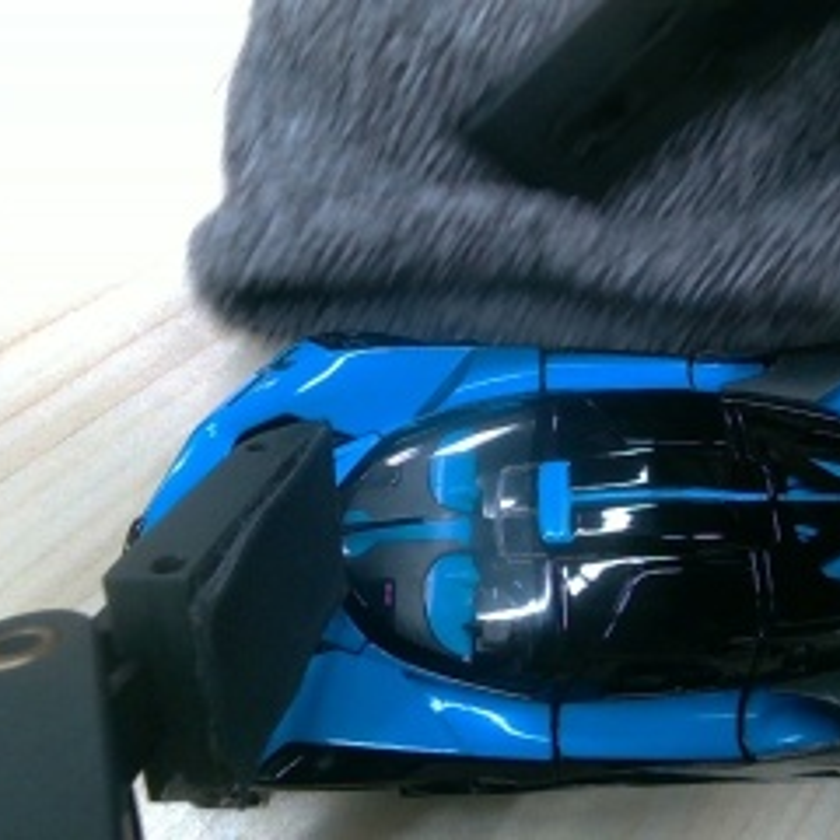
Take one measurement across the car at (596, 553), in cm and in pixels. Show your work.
Real size ≈ 6.2 cm
Edge pixels: (589, 352), (605, 782)
Size in pixels = √((605 − 589)² + (782 − 352)²) = 430 px
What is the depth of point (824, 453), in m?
0.096
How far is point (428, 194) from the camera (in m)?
0.119
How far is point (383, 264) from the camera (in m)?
0.115
